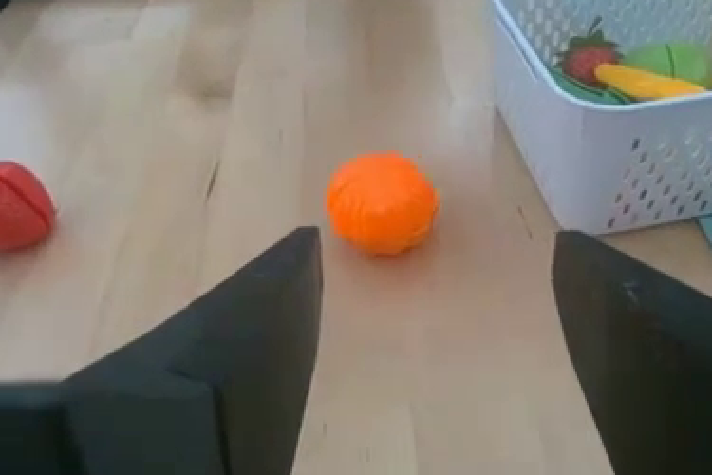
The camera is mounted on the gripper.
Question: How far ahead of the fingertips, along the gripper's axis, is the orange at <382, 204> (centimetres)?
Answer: 16.1 cm.

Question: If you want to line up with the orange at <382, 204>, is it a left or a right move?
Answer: Left.

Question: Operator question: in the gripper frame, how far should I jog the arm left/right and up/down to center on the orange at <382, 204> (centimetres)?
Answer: 1.2 cm to the left, then 6.2 cm down.

